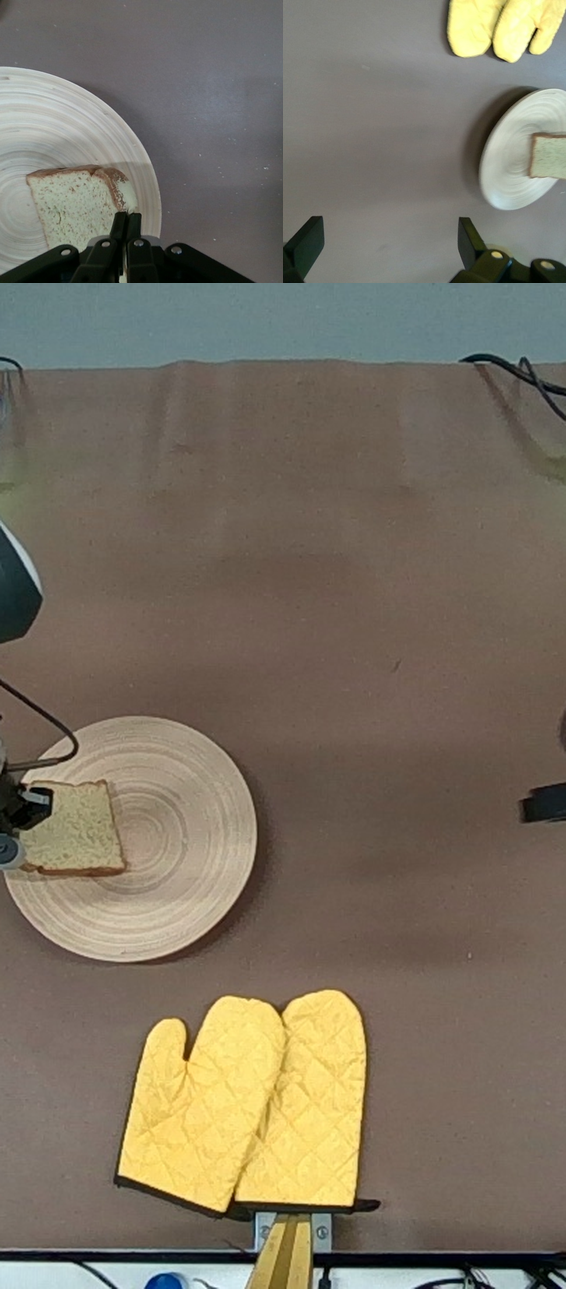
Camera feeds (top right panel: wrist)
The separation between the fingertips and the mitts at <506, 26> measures 38.0 cm.
